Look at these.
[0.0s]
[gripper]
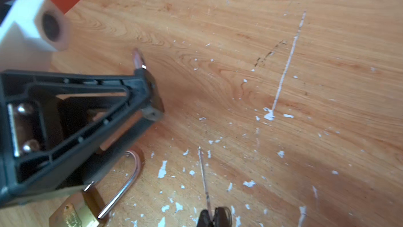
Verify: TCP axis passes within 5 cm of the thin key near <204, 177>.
No
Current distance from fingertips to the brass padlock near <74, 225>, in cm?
20.1 cm
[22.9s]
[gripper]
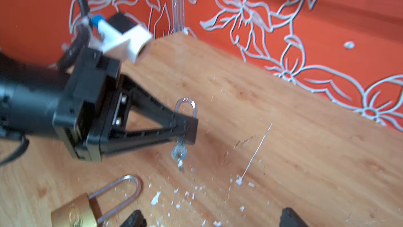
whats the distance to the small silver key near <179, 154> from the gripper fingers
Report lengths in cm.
12.2 cm
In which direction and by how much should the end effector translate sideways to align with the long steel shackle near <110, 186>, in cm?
Left 16.2 cm
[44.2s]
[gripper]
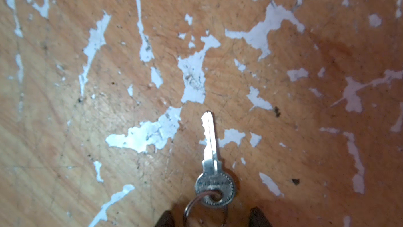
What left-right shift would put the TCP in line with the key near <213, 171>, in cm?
Right 0.2 cm
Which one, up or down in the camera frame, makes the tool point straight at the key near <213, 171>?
Up
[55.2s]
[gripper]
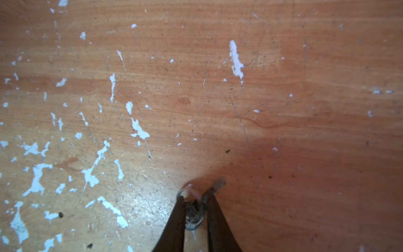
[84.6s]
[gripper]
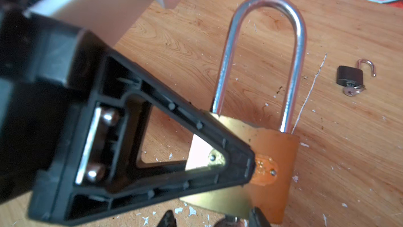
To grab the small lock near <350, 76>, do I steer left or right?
Right
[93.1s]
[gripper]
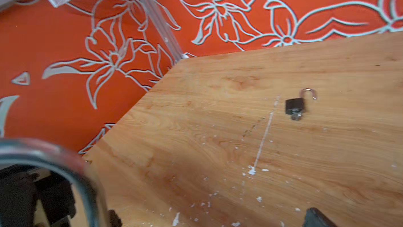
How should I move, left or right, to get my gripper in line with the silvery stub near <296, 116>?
Right
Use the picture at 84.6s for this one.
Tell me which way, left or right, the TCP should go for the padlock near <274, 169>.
Right
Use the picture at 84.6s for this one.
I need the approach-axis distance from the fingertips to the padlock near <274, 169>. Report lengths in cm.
1.4 cm
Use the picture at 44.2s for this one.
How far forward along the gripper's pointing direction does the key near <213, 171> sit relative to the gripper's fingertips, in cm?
1.1 cm
